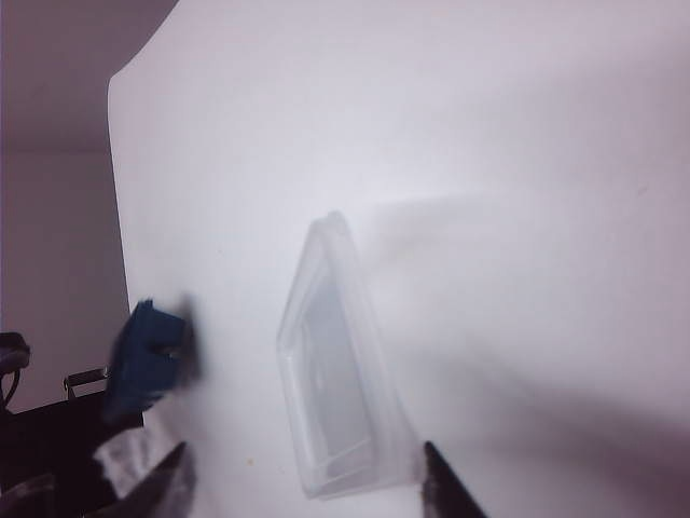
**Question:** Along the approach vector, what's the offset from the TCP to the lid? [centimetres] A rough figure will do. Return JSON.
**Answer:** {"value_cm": 8}

